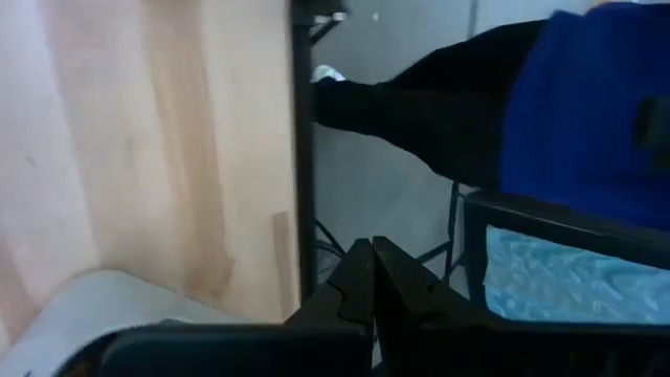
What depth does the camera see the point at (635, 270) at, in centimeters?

163.4

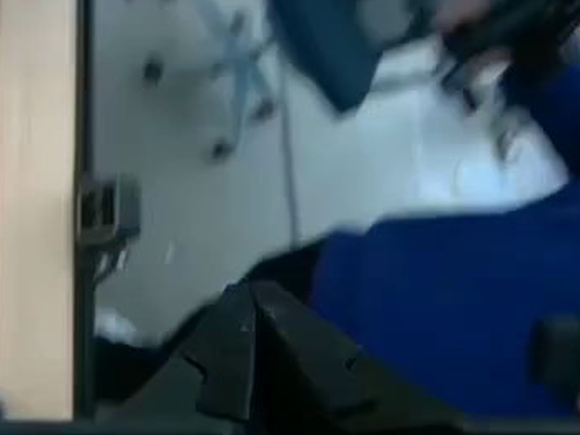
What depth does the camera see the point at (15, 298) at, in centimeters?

35.8

